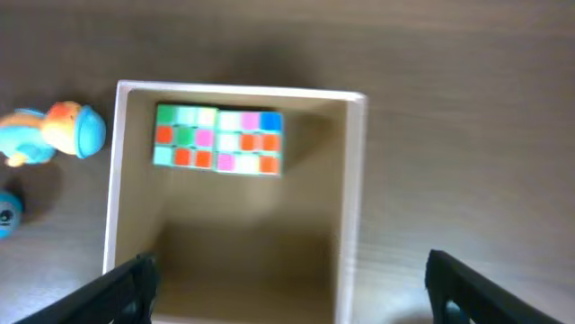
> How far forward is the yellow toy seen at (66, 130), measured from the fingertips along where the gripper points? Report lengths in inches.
7.9
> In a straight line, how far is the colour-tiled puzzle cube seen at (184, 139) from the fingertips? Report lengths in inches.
8.0
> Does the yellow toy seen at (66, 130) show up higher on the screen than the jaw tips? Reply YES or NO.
YES
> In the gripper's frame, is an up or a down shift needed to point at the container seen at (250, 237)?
down
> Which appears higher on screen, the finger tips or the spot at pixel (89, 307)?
the finger tips
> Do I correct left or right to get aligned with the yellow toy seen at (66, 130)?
left
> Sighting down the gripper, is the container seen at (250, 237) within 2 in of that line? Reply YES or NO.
NO
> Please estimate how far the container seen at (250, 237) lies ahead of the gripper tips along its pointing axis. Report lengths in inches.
7.2
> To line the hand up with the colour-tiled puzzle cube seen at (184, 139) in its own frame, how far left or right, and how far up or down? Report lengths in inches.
left by 3.7 / down by 0.9
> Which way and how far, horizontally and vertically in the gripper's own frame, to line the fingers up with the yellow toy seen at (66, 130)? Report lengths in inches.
left by 8.6 / down by 0.8
